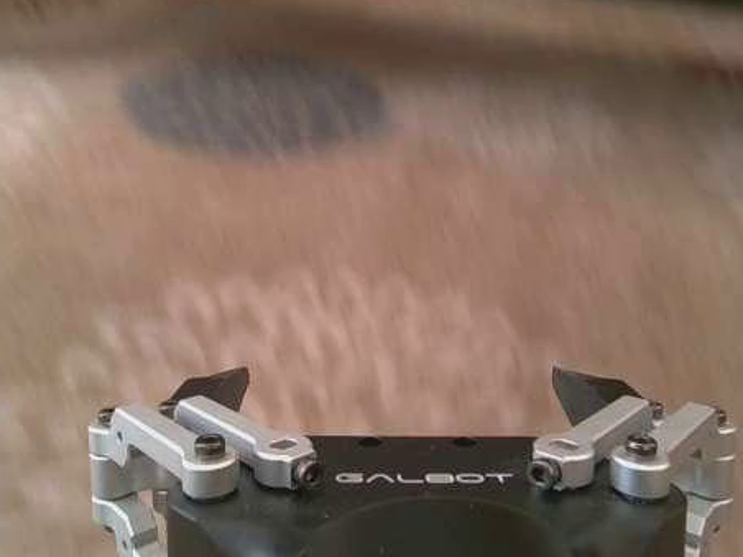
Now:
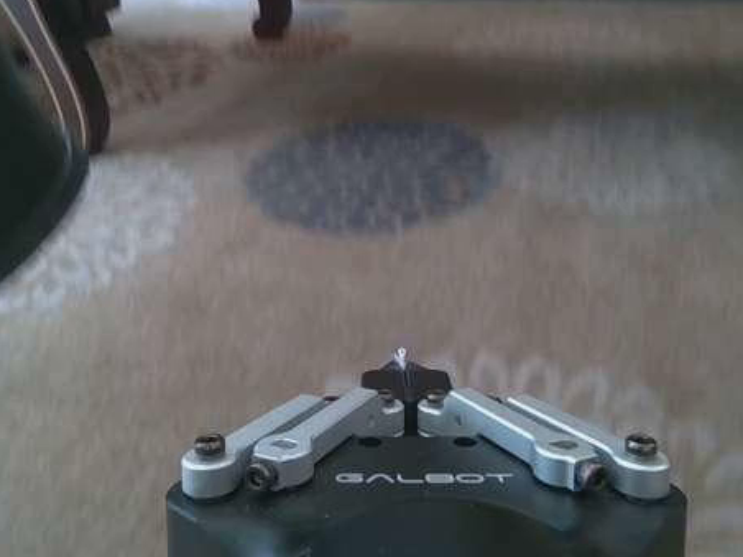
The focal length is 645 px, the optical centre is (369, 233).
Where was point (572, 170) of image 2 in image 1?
[464, 119]
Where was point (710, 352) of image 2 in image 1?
[572, 287]
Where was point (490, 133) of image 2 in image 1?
[385, 78]
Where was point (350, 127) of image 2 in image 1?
[245, 59]
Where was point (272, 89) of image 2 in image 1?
[167, 16]
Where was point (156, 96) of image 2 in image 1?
[38, 9]
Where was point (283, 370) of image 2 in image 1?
[129, 276]
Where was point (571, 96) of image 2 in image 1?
[472, 56]
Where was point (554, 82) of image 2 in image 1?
[458, 43]
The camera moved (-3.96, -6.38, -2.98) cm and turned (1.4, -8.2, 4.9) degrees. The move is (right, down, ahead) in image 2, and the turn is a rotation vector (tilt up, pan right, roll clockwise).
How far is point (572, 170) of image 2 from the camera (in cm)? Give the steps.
Same point in image 1: (464, 119)
Lens distortion: small
With the camera's turn undone = (464, 119) rotated by (-1.4, 8.2, -4.9) degrees = (550, 120)
Parallax in y = 120 - 170 = -50 px
Pixels from centre = 120 - 233 = -113 px
Depth = (focal length * move down - pixels from centre * move ahead) / parallax = (645 * (-6.38) - (-113) * (-2.98)) / (-50) = (-4115.1 - 336.74) / (-50) = -4451.84 / (-50) = 89.0 cm
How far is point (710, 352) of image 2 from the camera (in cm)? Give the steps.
Same point in image 1: (572, 287)
Lens distortion: small
With the camera's turn undone = (572, 287) rotated by (-1.4, 8.2, -4.9) degrees = (684, 284)
Parallax in y = 284 - 352 = -68 px
Pixels from centre = 284 - 233 = 51 px
Depth = (focal length * move down - pixels from centre * move ahead) / parallax = (645 * (-6.38) - 51 * (-2.98)) / (-68) = (-4115.1 - (-151.98)) / (-68) = -3963.12 / (-68) = 58.3 cm
